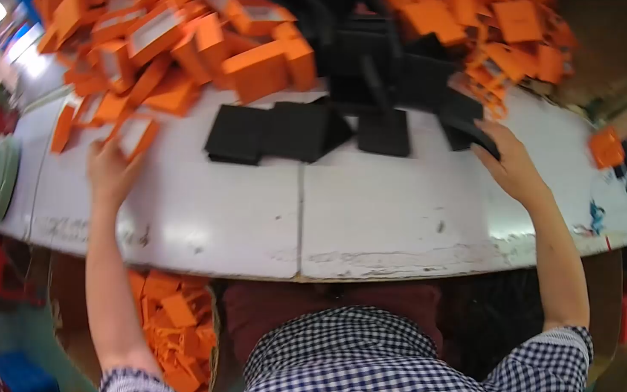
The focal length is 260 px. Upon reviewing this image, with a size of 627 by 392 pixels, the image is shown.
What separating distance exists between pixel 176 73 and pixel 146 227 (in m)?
0.261

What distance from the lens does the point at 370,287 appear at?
1.596 ft

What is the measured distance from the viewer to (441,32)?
1.167 ft

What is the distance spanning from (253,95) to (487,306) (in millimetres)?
709

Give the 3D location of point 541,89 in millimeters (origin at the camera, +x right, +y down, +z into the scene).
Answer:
(526, -261, 403)

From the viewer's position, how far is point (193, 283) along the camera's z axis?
0.635 metres

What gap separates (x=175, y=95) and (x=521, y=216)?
65.4 centimetres

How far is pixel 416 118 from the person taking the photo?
1.297 ft

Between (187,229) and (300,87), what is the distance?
28.8 centimetres

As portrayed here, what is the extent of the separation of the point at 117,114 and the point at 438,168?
0.581 metres

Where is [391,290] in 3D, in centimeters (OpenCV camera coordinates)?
(15.3, 18.7, 48.2)

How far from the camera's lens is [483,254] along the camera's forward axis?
0.352 metres

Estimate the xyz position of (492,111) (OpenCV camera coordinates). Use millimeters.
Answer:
(342, -169, 403)

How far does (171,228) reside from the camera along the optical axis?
14.31 inches

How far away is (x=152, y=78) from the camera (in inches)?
14.34

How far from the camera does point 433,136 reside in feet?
1.289

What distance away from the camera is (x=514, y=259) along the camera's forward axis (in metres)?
0.343

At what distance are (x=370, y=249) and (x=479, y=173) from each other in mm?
237
